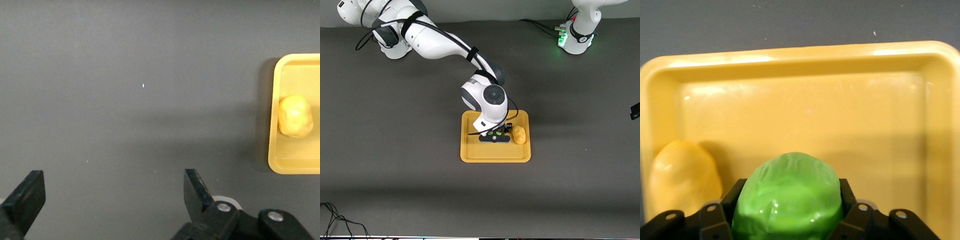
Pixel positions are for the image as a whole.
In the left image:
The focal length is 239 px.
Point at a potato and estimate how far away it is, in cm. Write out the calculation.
Pixel: (295, 117)
Edges: (295, 94), (295, 137)
Span in the image = 137 - 94 = 43 px
Actual span ≈ 8.9 cm
Depth = focal length · actual span / span in the image = 239 · 8.9 / 43 = 49.5 cm
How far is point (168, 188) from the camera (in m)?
0.566
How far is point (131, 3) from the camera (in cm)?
51.1
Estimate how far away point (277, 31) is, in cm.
51.5
